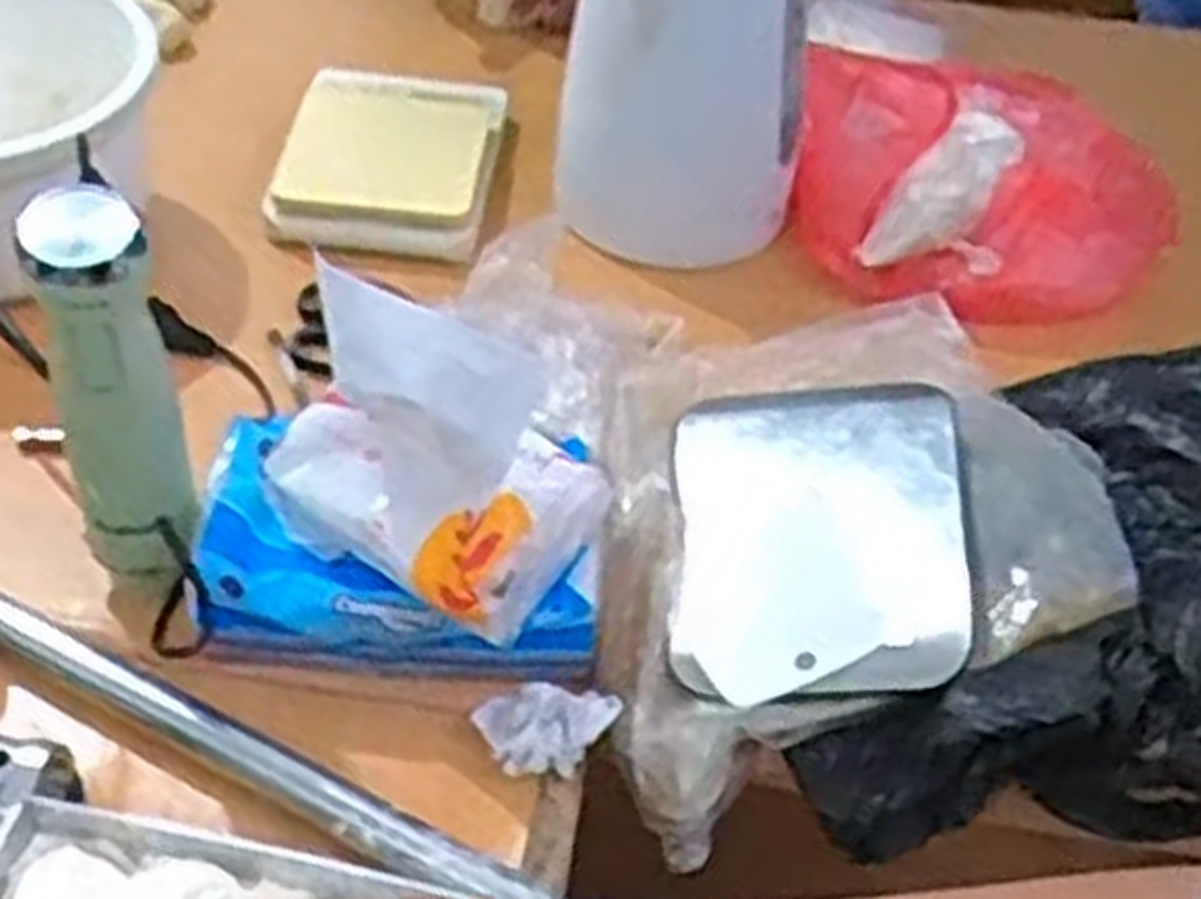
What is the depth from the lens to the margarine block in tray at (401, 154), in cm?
97.8
